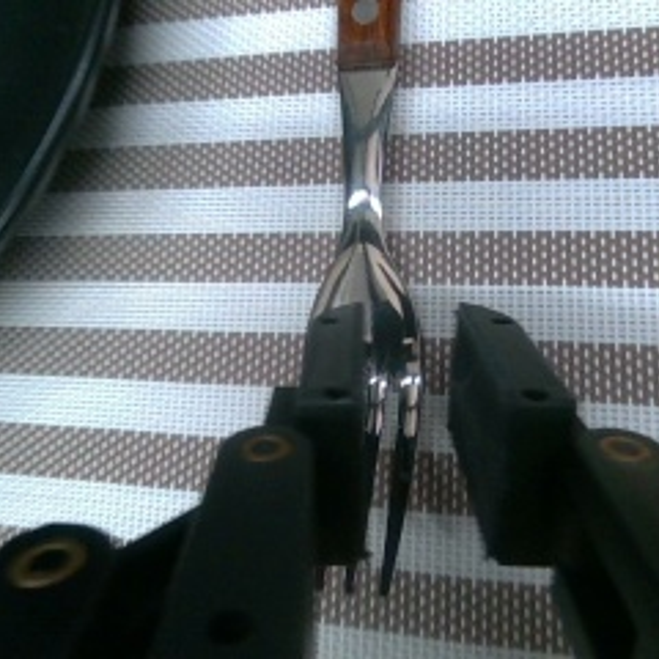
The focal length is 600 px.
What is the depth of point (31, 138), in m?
0.12
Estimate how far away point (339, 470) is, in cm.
7.5
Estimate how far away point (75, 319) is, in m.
0.14
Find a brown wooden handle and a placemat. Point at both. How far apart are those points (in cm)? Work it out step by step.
Brown wooden handle: pixel (383, 45), depth ≈ 12.9 cm
Placemat: pixel (53, 413), depth ≈ 13.6 cm
Difference in the image plane ≈ 11.0 cm
Depth difference = 13.6 − 12.9 = 0.7 cm
Total distance = √(difference in the image plane² + depth difference²) = √(11.0² + 0.7²) = 11.0 cm
